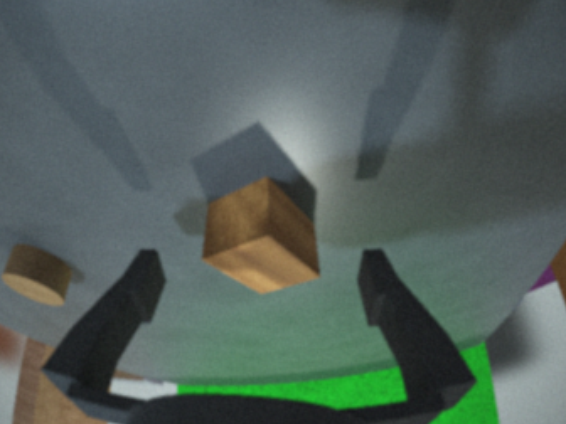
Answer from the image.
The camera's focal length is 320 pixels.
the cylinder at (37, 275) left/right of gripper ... Left
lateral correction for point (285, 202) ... Right
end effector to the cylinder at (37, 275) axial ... 1.9 cm
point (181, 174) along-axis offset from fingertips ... 1.7 cm
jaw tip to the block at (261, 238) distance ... 2.7 cm
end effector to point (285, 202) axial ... 1.9 cm
